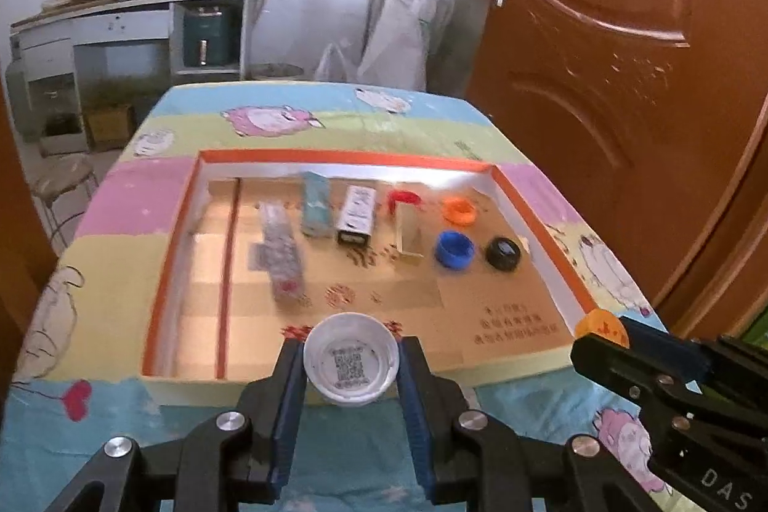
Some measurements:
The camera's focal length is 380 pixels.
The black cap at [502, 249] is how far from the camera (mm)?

292 mm

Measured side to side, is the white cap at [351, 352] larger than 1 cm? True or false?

true

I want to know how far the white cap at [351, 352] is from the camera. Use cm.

12 cm

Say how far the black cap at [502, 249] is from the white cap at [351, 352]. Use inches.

8 in

